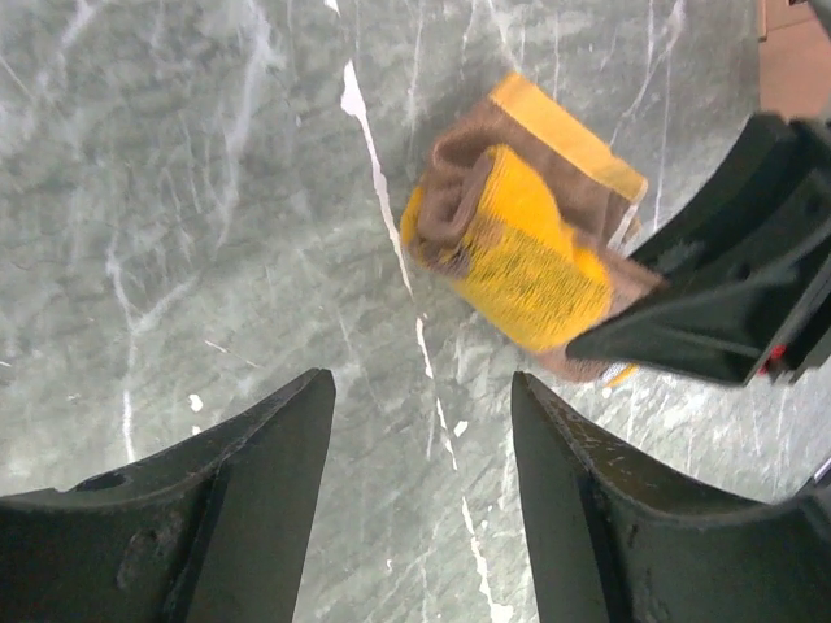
Robot, how far forward along the gripper's axis is the towel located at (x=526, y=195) from your fingertips? Reply in plain English.
Projected onto the approach axis, the distance from the fingertips to the towel comes to 8.8 cm.
